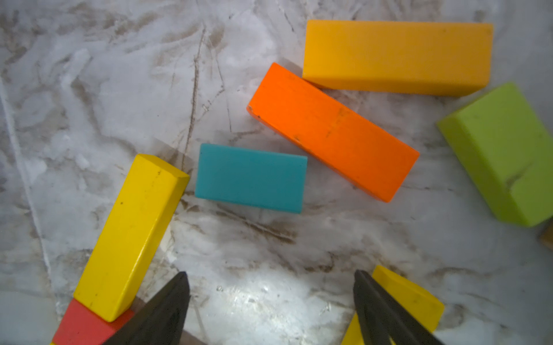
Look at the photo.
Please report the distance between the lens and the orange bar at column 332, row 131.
10.2cm.
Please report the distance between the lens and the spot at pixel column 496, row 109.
9.3cm.
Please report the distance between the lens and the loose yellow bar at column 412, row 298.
9.4cm.
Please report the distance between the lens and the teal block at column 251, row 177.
10.5cm.
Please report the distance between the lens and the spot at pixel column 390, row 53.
9.9cm.
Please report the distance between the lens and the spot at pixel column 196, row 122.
12.5cm.
